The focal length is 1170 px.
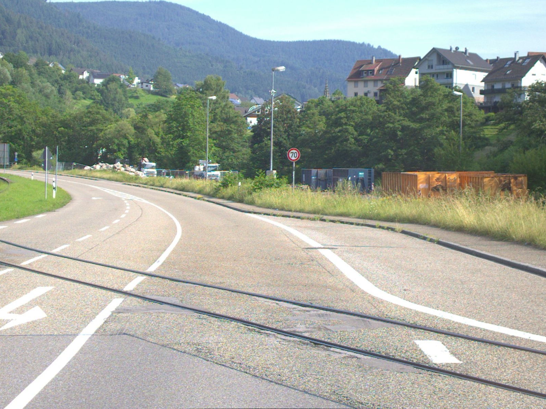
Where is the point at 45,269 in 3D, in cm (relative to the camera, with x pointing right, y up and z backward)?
(-373, -107, -1915)

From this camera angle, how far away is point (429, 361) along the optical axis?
32.1 feet

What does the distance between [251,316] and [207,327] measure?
41.4 inches

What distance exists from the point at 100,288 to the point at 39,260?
6167mm

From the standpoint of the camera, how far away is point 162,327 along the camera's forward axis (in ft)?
37.9

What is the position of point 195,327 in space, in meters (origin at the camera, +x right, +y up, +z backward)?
(-0.77, -1.21, -11.60)

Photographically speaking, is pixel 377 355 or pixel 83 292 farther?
pixel 83 292

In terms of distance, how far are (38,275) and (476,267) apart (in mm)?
7350

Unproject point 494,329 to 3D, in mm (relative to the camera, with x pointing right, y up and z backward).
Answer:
(2210, -1245, -11691)

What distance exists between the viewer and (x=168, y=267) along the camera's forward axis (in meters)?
19.8

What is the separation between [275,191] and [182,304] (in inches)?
1894

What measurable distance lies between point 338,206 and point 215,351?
3530 cm

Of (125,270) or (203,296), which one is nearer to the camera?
(203,296)

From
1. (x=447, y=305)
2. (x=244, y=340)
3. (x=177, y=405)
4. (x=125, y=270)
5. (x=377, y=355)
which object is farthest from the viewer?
(x=125, y=270)

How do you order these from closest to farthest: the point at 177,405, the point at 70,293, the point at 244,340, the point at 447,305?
the point at 177,405 < the point at 244,340 < the point at 447,305 < the point at 70,293

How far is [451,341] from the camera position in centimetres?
1079

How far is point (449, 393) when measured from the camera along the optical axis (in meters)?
8.10

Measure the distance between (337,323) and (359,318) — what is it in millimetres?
445

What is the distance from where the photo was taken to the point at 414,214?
38.1 metres

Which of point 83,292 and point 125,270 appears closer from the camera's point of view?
point 83,292

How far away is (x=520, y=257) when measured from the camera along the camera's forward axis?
21.5 m

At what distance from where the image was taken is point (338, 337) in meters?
11.1

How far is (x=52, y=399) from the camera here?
7.73 metres
